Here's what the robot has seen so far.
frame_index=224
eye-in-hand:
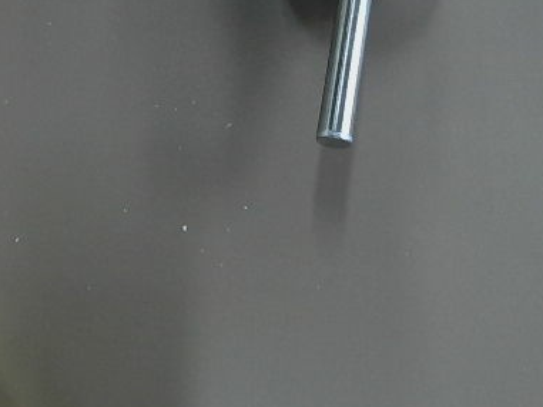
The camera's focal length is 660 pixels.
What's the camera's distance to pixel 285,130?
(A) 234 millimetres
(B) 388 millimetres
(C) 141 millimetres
B
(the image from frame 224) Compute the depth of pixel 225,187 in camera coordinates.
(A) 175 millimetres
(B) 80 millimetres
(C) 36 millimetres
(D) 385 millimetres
D
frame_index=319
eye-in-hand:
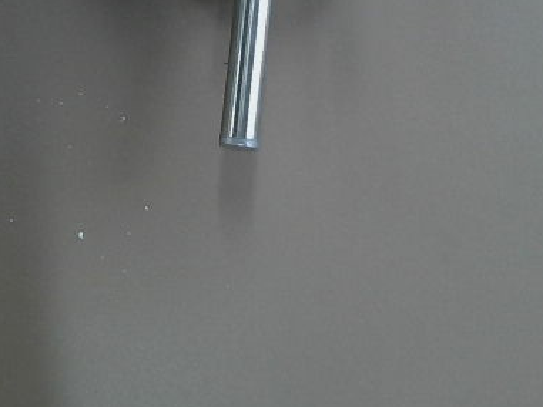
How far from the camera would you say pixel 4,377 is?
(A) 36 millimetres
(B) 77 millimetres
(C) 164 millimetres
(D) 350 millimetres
D
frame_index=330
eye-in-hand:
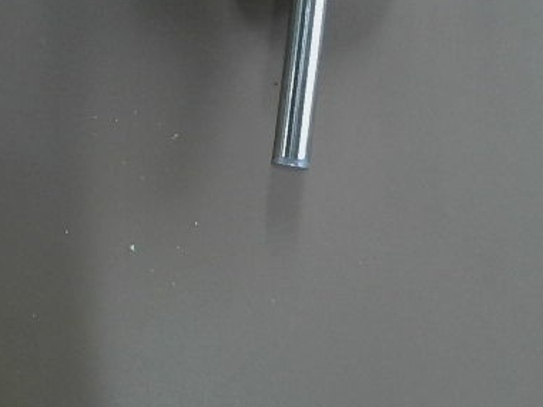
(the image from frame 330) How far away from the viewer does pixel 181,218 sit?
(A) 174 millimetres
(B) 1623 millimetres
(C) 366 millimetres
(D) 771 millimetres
C
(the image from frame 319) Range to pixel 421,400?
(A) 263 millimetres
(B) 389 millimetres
B
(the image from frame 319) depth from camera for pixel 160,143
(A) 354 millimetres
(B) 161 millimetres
A
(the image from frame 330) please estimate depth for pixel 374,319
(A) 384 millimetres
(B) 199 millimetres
A
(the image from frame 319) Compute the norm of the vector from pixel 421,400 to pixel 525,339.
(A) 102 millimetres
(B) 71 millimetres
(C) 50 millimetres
B
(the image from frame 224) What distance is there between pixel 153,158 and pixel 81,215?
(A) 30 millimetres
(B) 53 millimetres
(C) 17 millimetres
B
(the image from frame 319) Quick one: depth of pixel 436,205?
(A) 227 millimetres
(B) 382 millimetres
B
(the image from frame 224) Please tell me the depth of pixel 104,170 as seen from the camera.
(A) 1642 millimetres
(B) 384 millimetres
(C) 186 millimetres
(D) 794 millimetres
B
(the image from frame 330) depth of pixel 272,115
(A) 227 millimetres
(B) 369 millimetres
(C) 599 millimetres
B
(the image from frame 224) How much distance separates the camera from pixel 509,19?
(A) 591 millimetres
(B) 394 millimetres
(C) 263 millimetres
B
